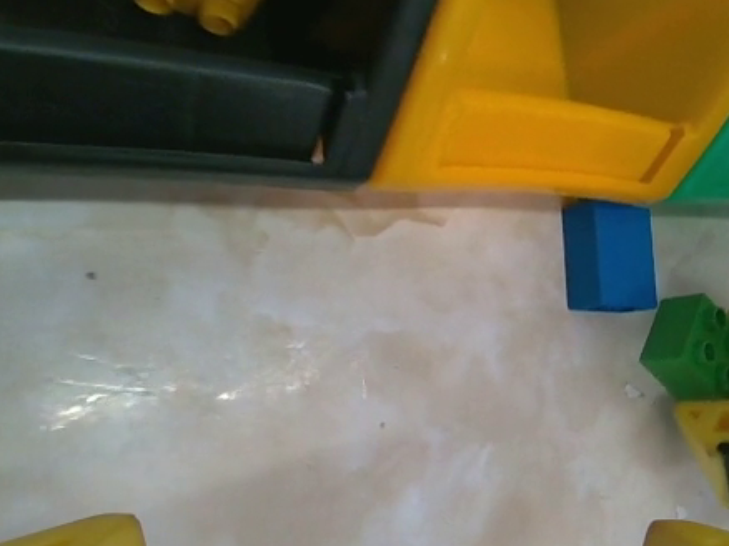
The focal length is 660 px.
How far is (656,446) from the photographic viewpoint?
0.249m

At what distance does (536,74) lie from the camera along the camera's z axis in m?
0.242

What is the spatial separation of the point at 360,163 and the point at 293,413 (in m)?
0.069

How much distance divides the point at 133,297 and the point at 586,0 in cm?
19.1

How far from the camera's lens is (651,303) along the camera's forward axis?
0.237 metres

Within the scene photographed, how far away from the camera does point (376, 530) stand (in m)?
0.183

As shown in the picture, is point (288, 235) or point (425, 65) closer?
point (425, 65)

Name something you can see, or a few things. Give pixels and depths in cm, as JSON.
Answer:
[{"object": "orange bin", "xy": [533, 124], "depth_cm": 17.8}, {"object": "black bin", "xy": [100, 90], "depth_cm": 12.5}]

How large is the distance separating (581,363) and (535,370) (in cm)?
2.4

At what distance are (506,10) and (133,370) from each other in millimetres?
179

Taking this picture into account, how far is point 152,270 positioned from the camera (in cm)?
16.4

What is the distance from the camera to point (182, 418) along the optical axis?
161 mm

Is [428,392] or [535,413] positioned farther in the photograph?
[535,413]

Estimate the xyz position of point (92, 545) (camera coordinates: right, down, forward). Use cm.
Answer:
(-3.3, 3.3, 7.9)

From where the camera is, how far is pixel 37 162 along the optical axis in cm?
12.7

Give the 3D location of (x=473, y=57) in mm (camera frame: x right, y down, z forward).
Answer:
(37, -73, 227)

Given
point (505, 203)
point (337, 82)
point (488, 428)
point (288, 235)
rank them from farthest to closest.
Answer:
point (505, 203)
point (488, 428)
point (288, 235)
point (337, 82)

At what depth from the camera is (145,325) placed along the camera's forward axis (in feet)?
0.529
